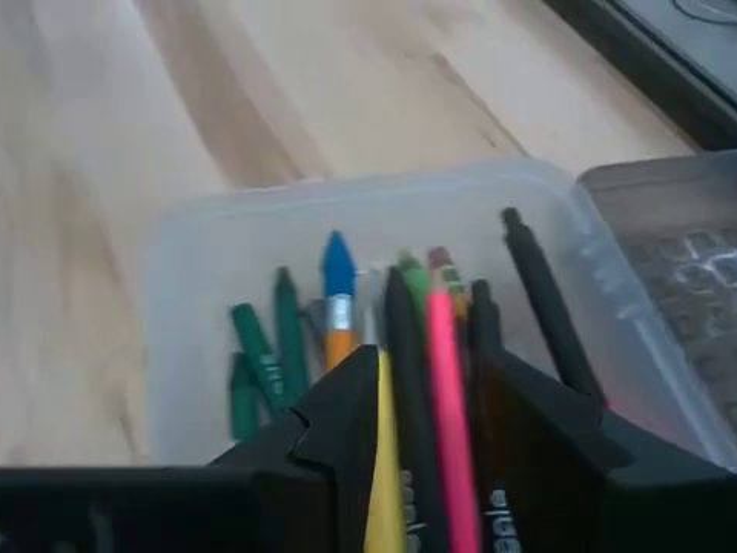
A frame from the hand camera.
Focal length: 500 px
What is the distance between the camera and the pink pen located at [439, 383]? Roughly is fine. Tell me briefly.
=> Roughly 13 centimetres from the viewpoint.
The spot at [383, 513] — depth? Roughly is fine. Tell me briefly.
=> Roughly 11 centimetres from the viewpoint.
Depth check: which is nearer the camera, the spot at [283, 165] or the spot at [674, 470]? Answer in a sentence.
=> The spot at [674, 470] is nearer.
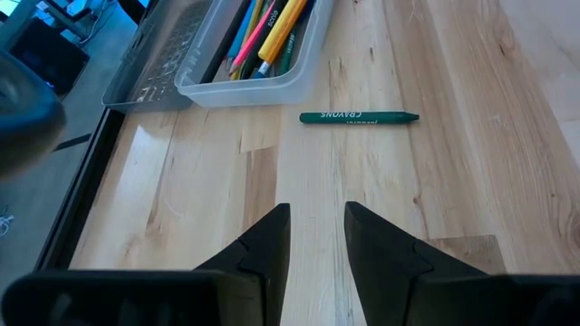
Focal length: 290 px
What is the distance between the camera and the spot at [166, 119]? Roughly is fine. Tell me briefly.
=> Roughly 33 centimetres from the viewpoint.
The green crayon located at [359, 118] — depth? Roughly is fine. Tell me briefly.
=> Roughly 21 centimetres from the viewpoint.
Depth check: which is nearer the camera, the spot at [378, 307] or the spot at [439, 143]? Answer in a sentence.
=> The spot at [378, 307] is nearer.
